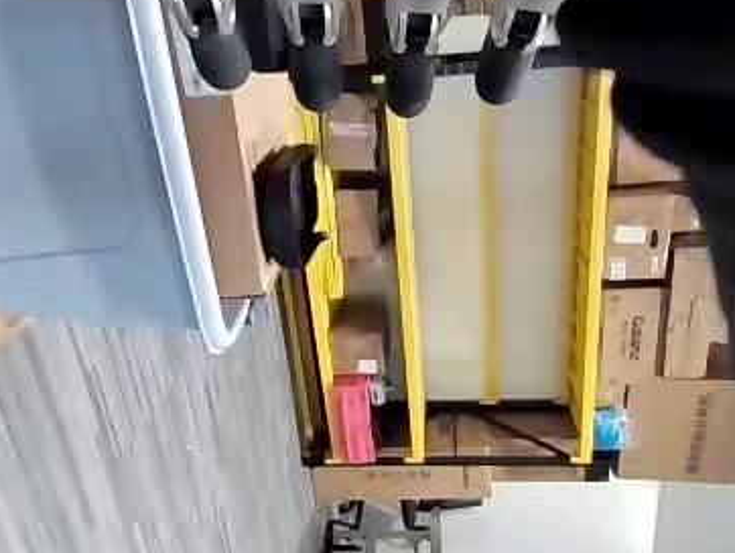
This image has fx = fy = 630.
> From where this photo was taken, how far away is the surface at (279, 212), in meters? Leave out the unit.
0.656
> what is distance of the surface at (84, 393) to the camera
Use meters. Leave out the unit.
1.106
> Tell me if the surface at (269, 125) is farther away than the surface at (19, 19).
Yes
